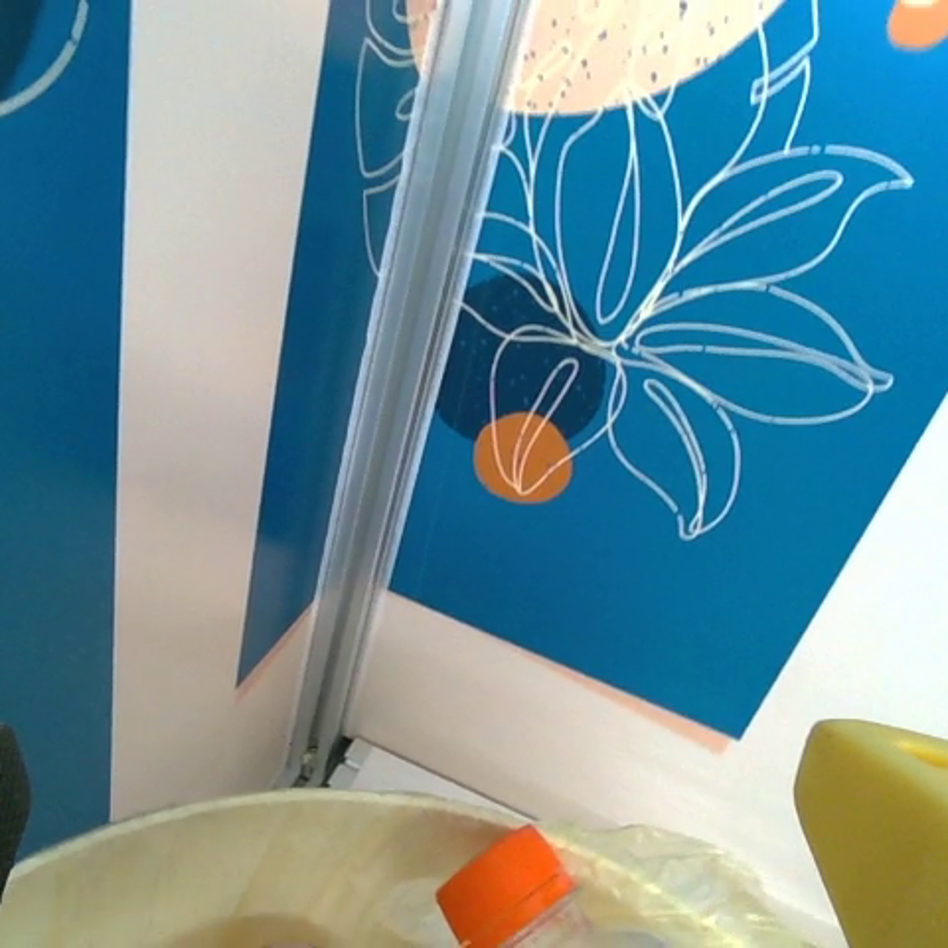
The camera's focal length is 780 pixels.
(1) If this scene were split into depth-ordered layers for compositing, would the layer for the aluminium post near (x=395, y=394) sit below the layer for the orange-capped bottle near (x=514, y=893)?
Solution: yes
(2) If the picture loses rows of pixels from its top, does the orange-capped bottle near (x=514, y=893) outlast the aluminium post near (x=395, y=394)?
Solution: yes
